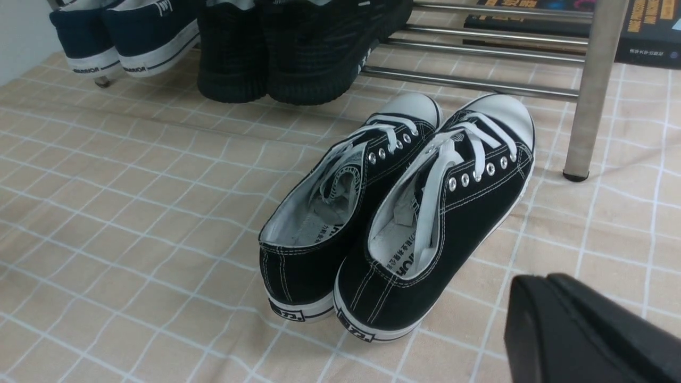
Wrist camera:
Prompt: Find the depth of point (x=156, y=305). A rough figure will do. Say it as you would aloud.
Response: forty-one centimetres

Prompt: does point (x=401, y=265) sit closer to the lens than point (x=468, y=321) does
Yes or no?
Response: yes

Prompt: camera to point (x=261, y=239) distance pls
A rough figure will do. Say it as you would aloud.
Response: thirty-five centimetres

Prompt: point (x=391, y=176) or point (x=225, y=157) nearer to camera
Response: point (x=391, y=176)

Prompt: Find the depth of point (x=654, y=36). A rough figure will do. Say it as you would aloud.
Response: fifty-six centimetres

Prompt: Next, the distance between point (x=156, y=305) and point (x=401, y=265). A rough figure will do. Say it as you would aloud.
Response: twenty-three centimetres

